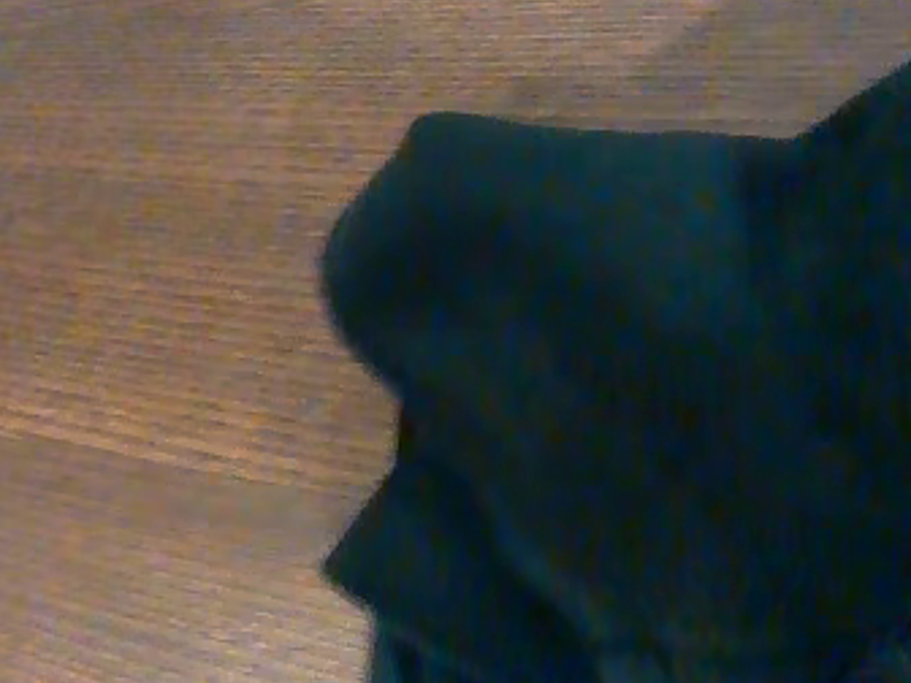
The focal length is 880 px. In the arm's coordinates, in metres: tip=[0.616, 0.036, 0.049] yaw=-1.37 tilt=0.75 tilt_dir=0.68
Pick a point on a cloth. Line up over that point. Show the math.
Cloth: pixel (820, 375)
Going straight down, the gripper lands at: (494, 594)
Error right in the image ≈ 0.047 m
Error up in the image ≈ 0.031 m
Image right, in the arm's axes = (cos(yaw), sin(yaw)) = (cos(-1.37), sin(-1.37)) = (0.199, -0.980)
Image up, in the arm's axes = (-sin(yaw), cos(yaw)) = (0.980, 0.199)
Move = error right × image right + error up × image up = 0.047 × (0.199, -0.980) + 0.031 × (0.980, 0.199) = (0.040, -0.040) m
Goal = tip + move = (0.616, 0.036) + (0.040, -0.040) = (0.656, -0.004) m
Length of the move = √(0.040² + (-0.040)²) = 0.057 m
Lined up before the move (within 0.02 m)? 0.057 ≥ 0.02, so no
